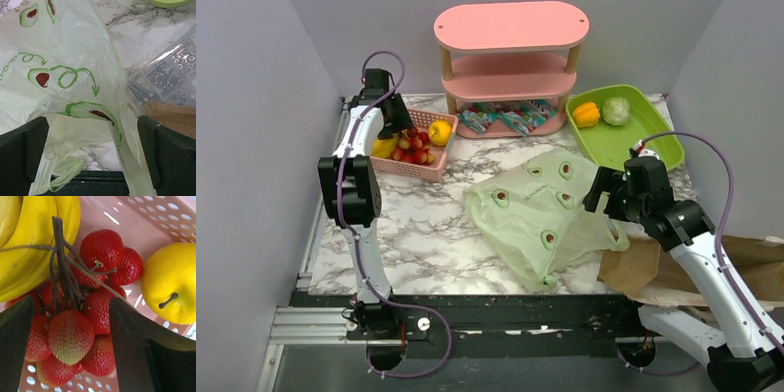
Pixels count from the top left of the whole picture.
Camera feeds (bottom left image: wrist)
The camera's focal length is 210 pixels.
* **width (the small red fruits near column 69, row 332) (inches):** 1.4
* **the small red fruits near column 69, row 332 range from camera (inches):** 6.0
